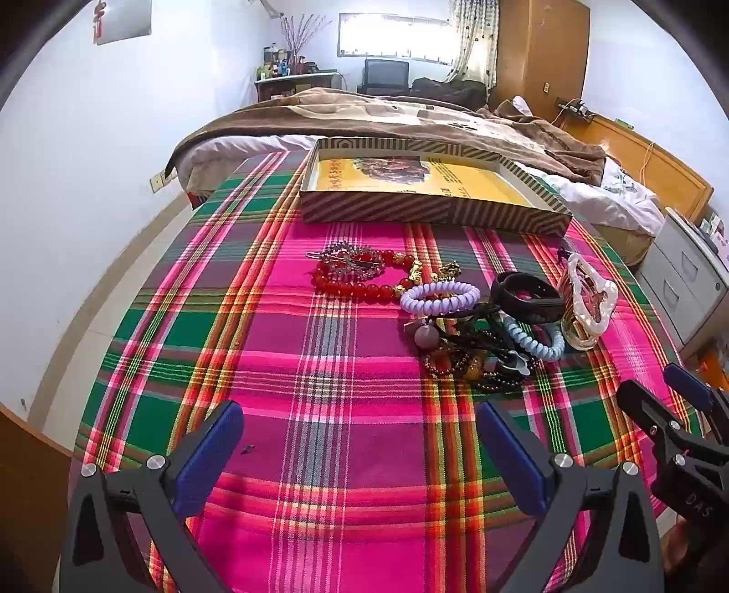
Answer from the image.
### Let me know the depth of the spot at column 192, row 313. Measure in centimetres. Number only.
18.7

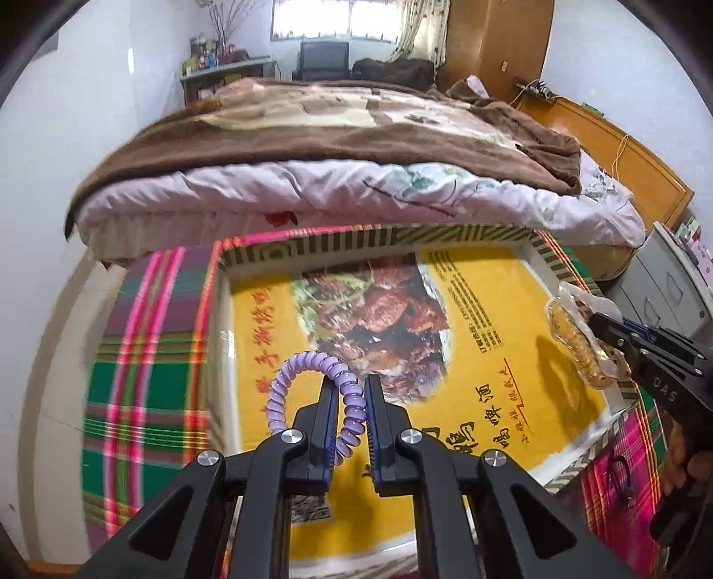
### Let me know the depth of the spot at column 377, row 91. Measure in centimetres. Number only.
123.1

